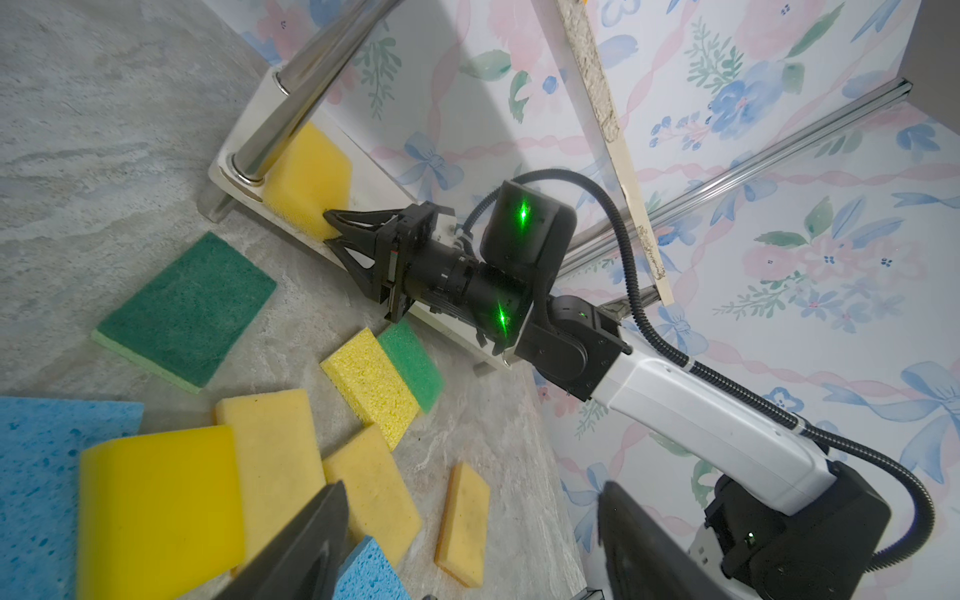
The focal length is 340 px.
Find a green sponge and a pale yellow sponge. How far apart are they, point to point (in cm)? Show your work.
Green sponge: pixel (175, 330), depth ≈ 24.6 cm
Pale yellow sponge: pixel (385, 517), depth ≈ 33.3 cm
Offset across the image ≈ 22.3 cm
Depth offset = 33.3 - 24.6 = 8.7 cm
Total distance = √(offset across the image² + depth offset²) = √(22.3² + 8.7²) = 23.9 cm
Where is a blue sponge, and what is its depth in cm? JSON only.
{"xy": [368, 580], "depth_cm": 28.2}
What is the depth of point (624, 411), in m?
0.286
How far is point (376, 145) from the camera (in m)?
0.652
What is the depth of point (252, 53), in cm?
47.6
